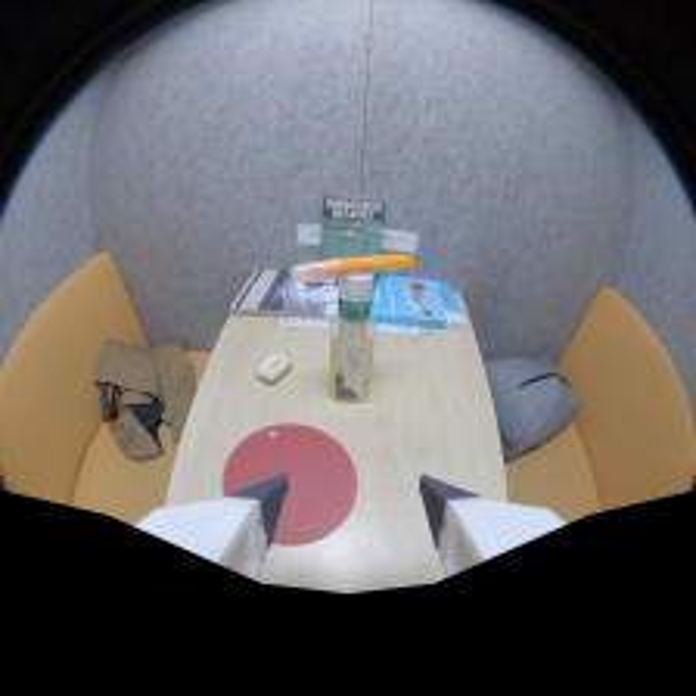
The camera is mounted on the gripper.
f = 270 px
quick depth q: does the small bottle need to go farther from the cam or closer to the cam to get to the blue booklet?
farther
Hey, can you tell me if the small bottle is wider than 42 mm? Write 1 for yes and 0 for no.
1
